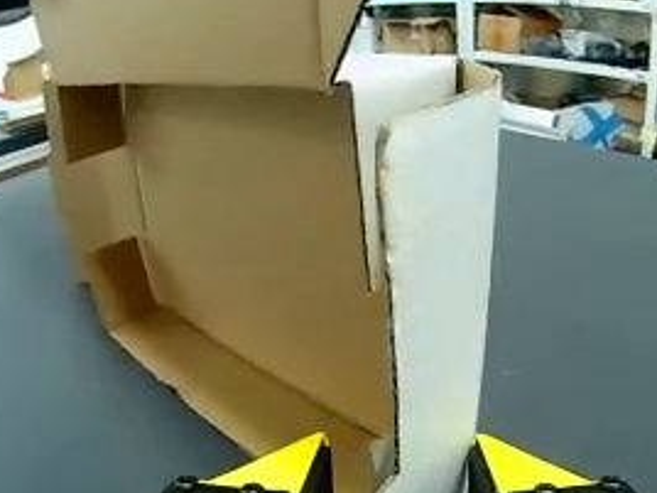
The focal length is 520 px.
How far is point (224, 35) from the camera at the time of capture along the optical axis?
4.28 inches

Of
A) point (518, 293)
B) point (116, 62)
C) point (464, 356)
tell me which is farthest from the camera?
point (518, 293)

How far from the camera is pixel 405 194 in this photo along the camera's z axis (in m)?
0.072

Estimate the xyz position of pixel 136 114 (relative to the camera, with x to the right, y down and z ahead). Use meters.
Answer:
(-0.099, -0.066, 0.245)

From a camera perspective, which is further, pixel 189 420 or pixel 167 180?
pixel 167 180

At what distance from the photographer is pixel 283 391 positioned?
0.715 ft

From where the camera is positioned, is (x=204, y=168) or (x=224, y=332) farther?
(x=224, y=332)

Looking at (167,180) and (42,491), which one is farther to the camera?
(167,180)

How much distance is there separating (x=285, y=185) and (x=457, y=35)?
123.18 inches

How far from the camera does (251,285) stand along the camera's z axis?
0.215m

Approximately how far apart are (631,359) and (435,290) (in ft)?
0.611

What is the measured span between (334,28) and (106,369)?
8.54 inches

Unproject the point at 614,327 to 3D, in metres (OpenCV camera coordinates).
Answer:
(0.147, 0.043, 0.236)

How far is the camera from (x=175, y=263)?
0.259m

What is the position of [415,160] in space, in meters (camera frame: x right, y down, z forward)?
(0.012, -0.012, 0.072)

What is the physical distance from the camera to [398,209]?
71 millimetres

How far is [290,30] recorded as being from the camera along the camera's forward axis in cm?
9.4

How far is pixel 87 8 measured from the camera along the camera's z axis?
16.1 cm

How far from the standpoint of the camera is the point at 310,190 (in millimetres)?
171

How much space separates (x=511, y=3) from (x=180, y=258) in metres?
2.965

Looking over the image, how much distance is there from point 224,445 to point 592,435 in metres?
0.145

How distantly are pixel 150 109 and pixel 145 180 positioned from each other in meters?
0.041

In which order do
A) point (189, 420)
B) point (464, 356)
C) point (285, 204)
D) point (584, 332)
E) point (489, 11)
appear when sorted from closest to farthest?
point (464, 356), point (285, 204), point (189, 420), point (584, 332), point (489, 11)
